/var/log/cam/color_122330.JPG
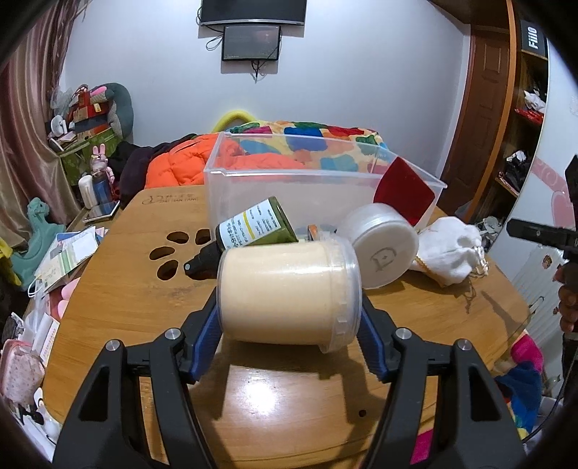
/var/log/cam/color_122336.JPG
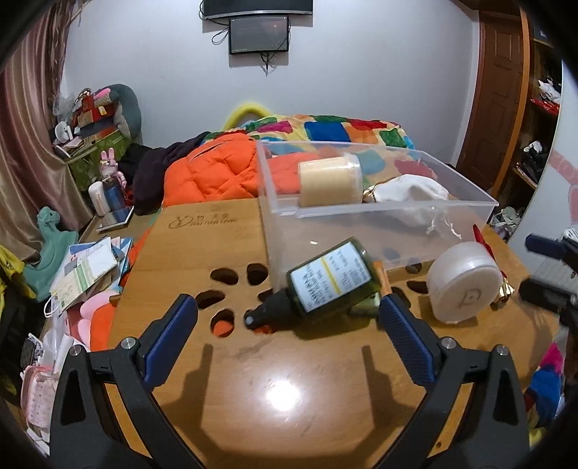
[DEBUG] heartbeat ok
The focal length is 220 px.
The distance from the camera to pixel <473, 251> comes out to 11.9 centimeters.
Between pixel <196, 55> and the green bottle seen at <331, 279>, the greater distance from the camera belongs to pixel <196, 55>.
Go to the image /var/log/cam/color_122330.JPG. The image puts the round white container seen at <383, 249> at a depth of 14.9 centimeters.
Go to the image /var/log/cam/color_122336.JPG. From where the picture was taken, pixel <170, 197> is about 34.6 centimeters away.
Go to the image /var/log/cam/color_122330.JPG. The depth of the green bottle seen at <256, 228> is 15.2 centimeters.
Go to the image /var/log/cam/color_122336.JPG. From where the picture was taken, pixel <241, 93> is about 135.1 centimeters away.
